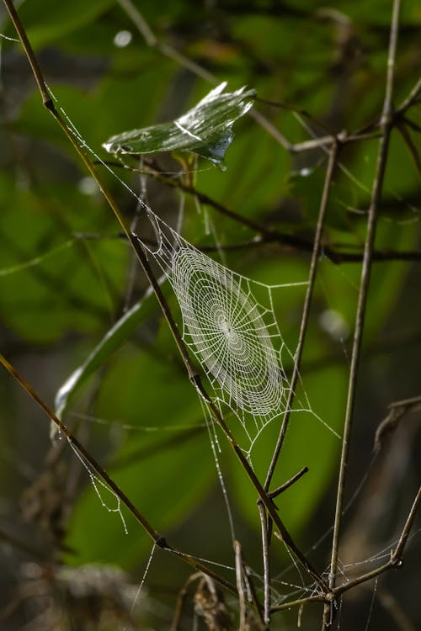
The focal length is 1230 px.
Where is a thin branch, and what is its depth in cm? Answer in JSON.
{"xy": [305, 312], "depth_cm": 49.1}
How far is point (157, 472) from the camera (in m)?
0.795
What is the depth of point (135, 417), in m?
0.786
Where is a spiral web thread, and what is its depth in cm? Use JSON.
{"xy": [227, 331], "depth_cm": 61.3}
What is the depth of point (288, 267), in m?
0.832
